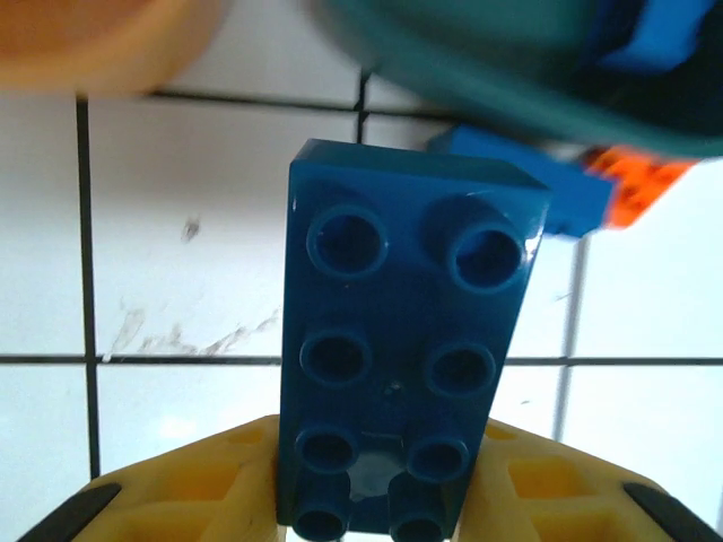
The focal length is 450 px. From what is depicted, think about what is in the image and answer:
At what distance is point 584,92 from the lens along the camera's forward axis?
17.7 centimetres

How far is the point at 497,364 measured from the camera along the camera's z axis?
61 millimetres

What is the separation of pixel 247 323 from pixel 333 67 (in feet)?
0.340

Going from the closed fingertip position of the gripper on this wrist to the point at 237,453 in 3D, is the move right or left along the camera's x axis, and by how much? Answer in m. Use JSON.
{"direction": "left", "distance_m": 0.021}

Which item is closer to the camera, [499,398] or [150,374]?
[150,374]

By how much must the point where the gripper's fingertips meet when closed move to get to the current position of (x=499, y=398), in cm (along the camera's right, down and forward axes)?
(6.1, 2.1, 10.4)

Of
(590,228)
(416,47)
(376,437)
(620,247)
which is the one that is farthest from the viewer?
(620,247)

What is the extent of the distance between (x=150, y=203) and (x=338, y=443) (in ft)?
0.437

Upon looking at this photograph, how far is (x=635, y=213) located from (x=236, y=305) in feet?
0.549

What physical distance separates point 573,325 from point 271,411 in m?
0.136

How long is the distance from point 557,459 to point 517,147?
110 millimetres

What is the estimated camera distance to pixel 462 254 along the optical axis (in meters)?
0.056

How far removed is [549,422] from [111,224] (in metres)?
0.203

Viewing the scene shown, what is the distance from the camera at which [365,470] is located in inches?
2.75

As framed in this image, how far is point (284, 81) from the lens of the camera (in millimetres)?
165

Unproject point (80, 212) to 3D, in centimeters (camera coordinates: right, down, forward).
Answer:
(-10.2, -2.2, 16.2)

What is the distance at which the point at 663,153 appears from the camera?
4.70 inches

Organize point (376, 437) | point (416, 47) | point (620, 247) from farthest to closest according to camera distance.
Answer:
point (620, 247) → point (416, 47) → point (376, 437)

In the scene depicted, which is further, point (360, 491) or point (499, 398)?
point (499, 398)

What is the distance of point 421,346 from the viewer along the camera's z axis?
0.061 meters

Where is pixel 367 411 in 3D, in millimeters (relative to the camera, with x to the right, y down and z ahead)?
(1, 20, 65)

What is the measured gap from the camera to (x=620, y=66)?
0.536ft

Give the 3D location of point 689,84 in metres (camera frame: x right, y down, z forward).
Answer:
(0.114, -0.066, 0.153)

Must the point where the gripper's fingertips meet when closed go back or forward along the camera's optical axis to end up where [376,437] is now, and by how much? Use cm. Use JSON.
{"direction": "back", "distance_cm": 2.7}

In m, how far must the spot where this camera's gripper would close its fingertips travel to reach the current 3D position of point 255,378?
0.098

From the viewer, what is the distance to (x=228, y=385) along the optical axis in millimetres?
180

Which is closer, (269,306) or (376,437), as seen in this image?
(376,437)
